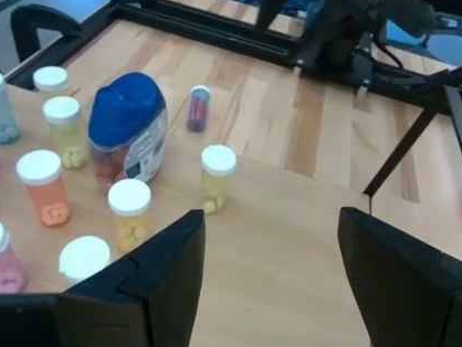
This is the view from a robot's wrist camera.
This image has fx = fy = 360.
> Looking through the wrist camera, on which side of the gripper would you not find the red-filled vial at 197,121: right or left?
Right
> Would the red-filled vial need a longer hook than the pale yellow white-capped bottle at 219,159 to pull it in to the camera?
Yes
